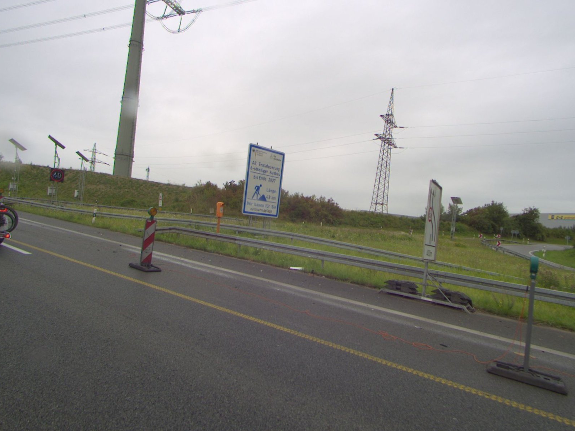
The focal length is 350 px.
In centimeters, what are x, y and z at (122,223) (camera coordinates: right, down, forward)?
(-992, 51, 2145)

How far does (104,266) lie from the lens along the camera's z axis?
8317 mm

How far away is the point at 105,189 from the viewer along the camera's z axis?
60.7 metres

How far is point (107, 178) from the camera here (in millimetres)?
63646

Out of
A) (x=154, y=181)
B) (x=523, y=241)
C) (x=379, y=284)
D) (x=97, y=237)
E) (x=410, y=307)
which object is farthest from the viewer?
(x=523, y=241)

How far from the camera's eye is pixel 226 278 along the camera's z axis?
881cm

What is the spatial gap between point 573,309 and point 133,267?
1102 cm

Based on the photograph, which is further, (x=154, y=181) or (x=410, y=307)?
(x=154, y=181)

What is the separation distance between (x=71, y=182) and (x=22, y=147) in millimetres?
27370

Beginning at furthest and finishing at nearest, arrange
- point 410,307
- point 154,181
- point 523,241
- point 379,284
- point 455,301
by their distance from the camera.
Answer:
point 523,241
point 154,181
point 379,284
point 455,301
point 410,307

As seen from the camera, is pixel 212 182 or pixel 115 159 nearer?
pixel 212 182

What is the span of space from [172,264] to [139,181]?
59049 mm

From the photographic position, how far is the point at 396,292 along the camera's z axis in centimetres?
931

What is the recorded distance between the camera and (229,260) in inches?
498

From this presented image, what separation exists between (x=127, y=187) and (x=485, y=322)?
6346 cm

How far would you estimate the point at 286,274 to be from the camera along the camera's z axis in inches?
427

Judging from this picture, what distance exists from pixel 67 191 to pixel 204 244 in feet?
184

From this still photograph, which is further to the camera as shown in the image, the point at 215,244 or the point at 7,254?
the point at 215,244

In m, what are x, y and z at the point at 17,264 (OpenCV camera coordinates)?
(-5.54, 0.97, 7.31)

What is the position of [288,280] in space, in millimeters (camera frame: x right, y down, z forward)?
(41, 1720, 9647)

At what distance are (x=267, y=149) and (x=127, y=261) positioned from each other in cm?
1458

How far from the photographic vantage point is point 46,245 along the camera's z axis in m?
10.6

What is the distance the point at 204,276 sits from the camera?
8.75 metres
